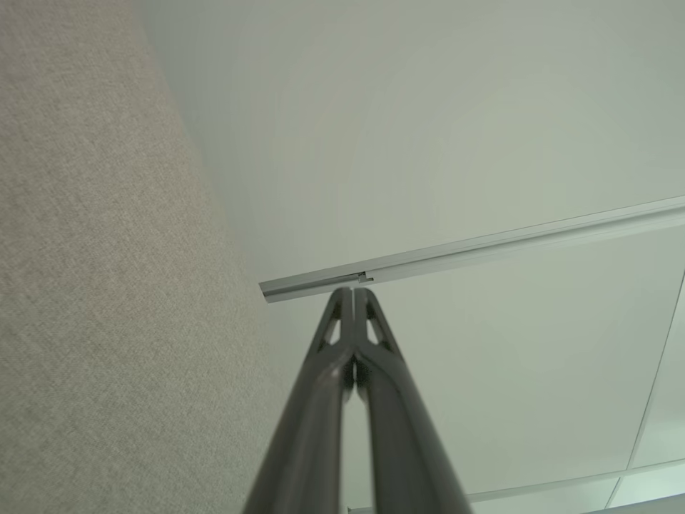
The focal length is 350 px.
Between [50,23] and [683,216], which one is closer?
[50,23]

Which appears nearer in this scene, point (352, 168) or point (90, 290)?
point (90, 290)

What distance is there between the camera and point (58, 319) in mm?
175

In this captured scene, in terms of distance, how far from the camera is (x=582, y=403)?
1.008 meters

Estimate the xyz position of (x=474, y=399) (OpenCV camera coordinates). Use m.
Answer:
(0.398, 0.431, 1.019)

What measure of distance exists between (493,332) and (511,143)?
482 mm

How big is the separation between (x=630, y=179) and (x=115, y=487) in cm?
94.9

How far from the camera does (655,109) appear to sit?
0.640 meters

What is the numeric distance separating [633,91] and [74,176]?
34.03 inches

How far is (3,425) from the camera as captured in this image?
0.455 feet

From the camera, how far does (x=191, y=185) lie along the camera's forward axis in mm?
353

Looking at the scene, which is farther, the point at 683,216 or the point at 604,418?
the point at 604,418

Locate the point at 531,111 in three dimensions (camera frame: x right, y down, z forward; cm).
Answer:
(36.2, -28.0, 66.0)

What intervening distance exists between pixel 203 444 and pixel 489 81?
709 mm

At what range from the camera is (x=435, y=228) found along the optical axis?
0.780 m

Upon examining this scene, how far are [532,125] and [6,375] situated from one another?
2.605 feet

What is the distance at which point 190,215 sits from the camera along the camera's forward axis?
333 mm

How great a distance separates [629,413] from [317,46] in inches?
53.39

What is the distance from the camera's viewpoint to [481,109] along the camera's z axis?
66.3 cm

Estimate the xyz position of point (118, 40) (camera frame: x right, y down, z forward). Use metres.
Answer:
(-0.184, -0.178, 0.295)

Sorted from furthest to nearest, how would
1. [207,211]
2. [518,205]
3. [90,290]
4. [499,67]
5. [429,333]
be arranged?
[429,333], [518,205], [499,67], [207,211], [90,290]

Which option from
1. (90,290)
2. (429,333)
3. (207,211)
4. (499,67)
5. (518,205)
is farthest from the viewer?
(429,333)

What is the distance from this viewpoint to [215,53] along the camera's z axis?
619 mm
